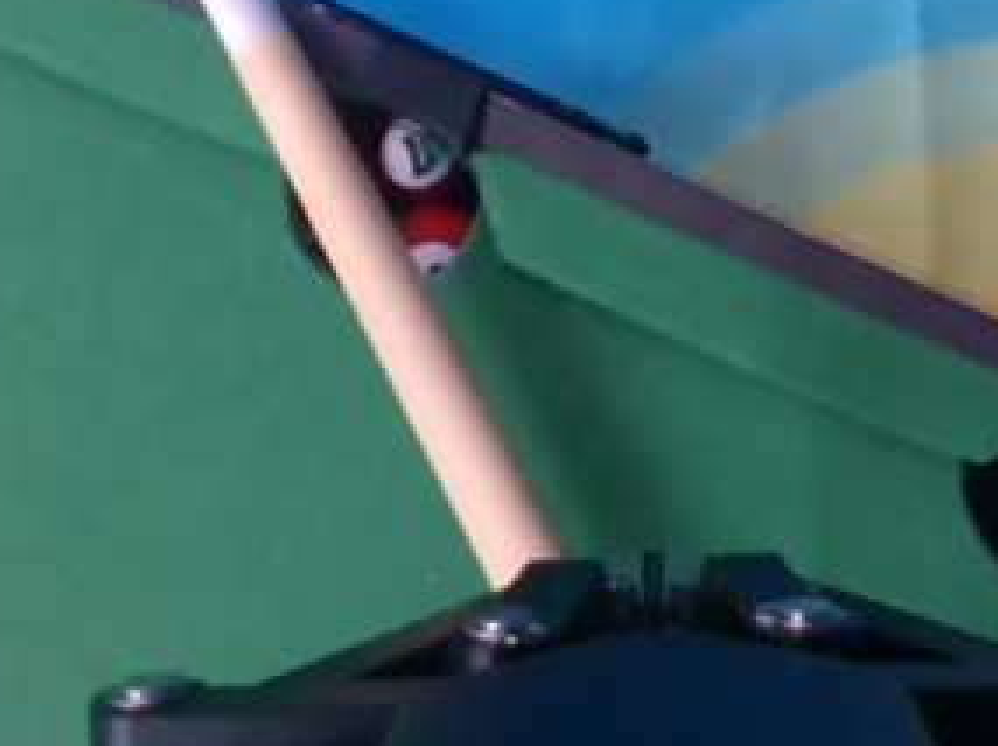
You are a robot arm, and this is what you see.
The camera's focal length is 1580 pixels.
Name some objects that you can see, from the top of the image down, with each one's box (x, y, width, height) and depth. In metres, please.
1. red billiard ball: [378, 116, 81, 84], 0.322 m
2. red billiard ball: [399, 203, 74, 74], 0.324 m

